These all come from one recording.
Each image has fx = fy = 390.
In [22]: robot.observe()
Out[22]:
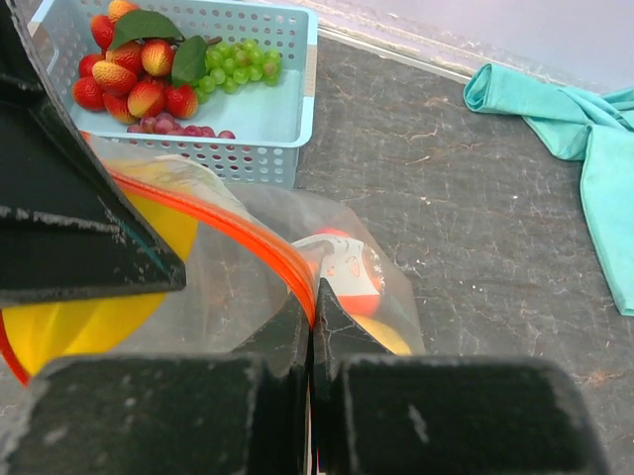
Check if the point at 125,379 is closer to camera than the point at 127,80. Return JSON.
{"value": true}
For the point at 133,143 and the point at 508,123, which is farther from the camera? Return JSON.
{"value": "point at 508,123"}
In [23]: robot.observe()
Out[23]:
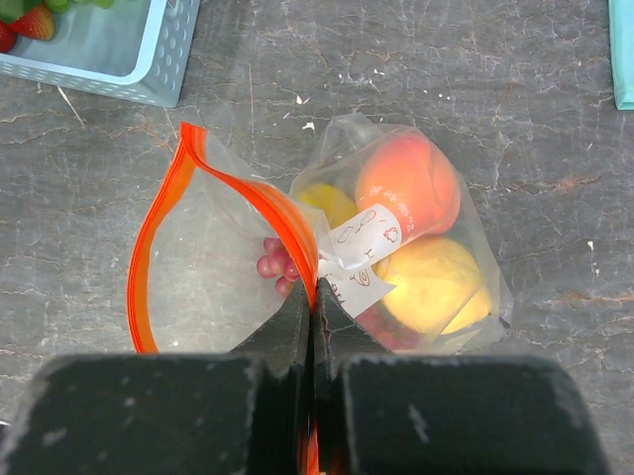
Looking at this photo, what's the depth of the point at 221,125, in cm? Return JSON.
{"value_cm": 34.8}
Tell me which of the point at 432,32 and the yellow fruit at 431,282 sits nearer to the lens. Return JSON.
{"value": "yellow fruit at 431,282"}
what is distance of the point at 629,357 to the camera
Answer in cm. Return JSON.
{"value_cm": 33.4}
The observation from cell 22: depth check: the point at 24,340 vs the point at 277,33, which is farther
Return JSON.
{"value": "point at 277,33"}
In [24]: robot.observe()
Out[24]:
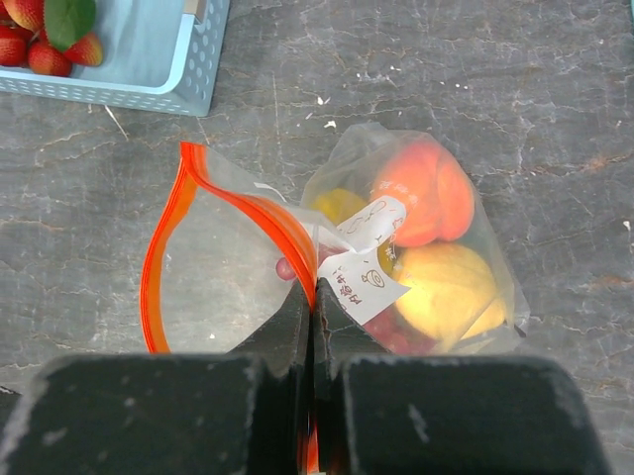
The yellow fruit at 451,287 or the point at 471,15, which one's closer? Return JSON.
{"value": "yellow fruit at 451,287"}
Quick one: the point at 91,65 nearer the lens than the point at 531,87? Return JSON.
{"value": false}
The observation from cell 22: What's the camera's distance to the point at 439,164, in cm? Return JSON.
{"value_cm": 45.7}
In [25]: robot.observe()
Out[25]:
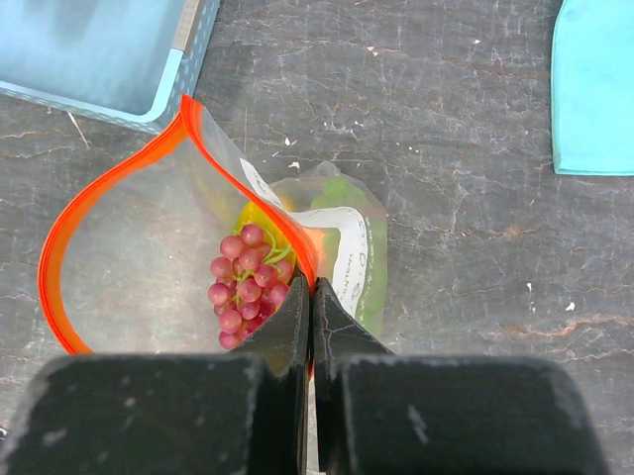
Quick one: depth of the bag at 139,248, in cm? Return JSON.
{"value_cm": 38.5}
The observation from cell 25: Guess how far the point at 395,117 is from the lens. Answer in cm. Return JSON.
{"value_cm": 39.3}
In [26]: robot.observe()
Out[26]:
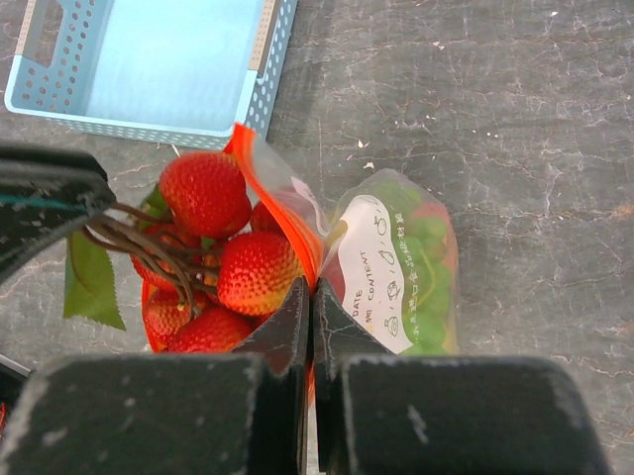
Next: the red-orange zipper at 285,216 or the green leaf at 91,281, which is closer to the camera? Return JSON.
{"value": "red-orange zipper"}
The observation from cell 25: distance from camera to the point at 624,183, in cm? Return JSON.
{"value_cm": 39.4}
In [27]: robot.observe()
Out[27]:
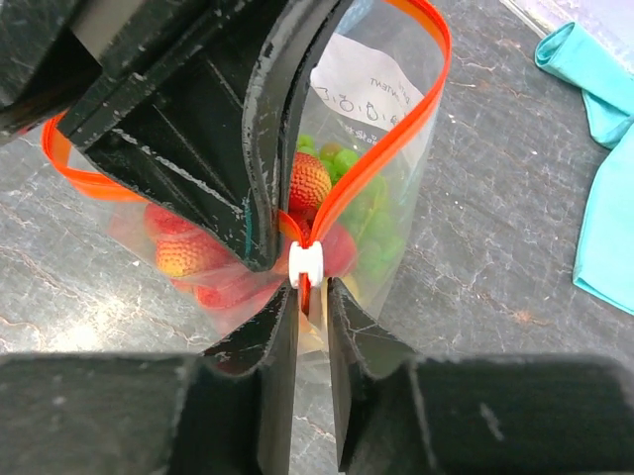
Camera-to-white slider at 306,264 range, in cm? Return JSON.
{"value_cm": 13.9}
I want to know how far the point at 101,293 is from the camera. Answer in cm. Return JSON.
{"value_cm": 33.0}
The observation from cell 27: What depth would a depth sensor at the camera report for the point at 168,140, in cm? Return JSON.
{"value_cm": 11.9}
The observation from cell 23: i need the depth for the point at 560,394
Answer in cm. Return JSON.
{"value_cm": 3.2}
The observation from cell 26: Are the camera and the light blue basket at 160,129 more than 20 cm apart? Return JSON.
{"value": true}
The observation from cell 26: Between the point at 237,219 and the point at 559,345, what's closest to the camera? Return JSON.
{"value": "point at 237,219"}
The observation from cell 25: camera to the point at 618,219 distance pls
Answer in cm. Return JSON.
{"value_cm": 39.3}
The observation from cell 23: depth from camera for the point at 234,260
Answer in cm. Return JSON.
{"value_cm": 35.0}
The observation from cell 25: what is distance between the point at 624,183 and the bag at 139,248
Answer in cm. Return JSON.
{"value_cm": 49.9}
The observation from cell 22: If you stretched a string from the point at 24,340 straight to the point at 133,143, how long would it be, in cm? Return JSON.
{"value_cm": 24.7}
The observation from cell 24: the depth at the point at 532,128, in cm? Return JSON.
{"value_cm": 33.4}
